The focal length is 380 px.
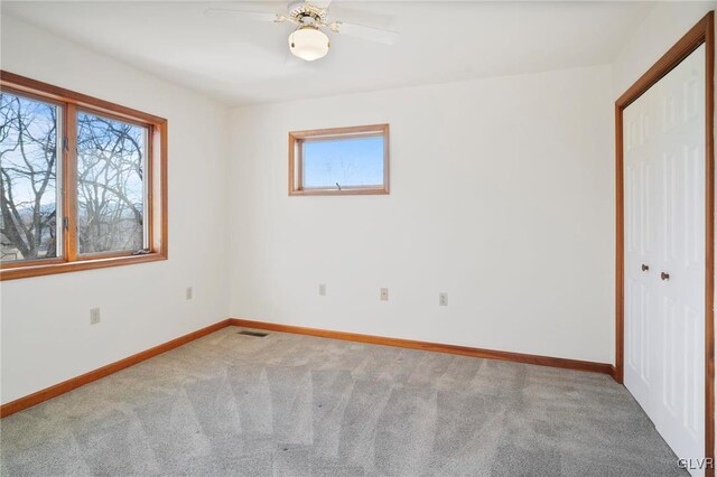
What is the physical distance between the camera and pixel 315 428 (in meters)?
2.16

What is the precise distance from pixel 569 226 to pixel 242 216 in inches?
125

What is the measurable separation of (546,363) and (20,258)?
3.88 m

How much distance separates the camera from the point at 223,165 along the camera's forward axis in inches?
164

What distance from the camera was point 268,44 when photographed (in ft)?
8.57

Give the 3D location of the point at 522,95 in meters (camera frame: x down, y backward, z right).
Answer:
(-1.18, -3.16, 1.35)

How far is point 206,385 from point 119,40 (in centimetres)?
245

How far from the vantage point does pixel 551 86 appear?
308 cm

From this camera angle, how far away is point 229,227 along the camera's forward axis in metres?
4.27

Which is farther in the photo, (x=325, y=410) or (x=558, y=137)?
(x=558, y=137)

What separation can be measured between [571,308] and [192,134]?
12.3ft

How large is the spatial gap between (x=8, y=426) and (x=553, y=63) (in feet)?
14.1

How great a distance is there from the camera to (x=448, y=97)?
11.1 ft

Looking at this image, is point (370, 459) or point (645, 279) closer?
point (370, 459)

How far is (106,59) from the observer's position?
113 inches

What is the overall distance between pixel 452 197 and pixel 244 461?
2512 millimetres

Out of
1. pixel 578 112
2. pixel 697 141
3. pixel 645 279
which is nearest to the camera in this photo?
pixel 697 141

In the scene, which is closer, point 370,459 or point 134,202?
point 370,459

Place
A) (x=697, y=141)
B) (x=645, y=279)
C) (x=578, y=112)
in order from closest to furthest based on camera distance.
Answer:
(x=697, y=141) < (x=645, y=279) < (x=578, y=112)

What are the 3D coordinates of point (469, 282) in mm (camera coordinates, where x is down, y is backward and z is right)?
(387, -3355, 976)

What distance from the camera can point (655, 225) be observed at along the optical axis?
2174 millimetres

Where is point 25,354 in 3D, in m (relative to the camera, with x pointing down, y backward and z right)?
(0.73, -2.40, -2.09)

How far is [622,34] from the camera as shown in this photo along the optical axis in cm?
246
